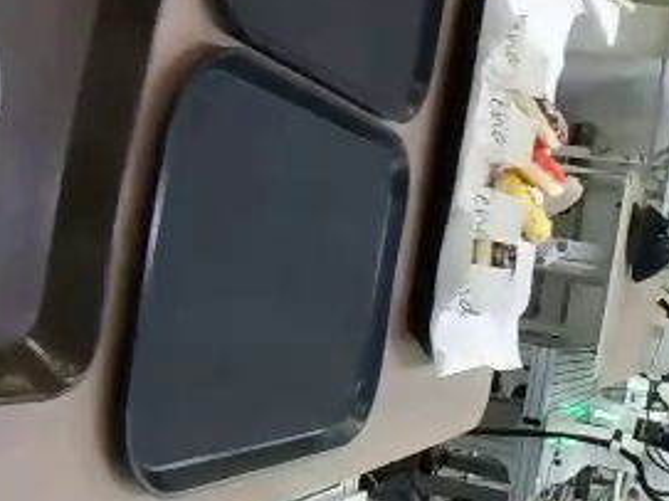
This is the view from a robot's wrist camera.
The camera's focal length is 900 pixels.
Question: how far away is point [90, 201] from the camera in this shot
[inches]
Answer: 16.1 in

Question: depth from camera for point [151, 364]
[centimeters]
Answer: 49.4 cm

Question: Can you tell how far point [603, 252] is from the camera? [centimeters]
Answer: 247.6 cm

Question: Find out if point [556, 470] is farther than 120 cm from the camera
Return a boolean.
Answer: True

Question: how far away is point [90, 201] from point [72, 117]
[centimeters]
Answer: 4.1 cm

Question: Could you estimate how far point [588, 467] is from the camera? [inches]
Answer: 115.3 in

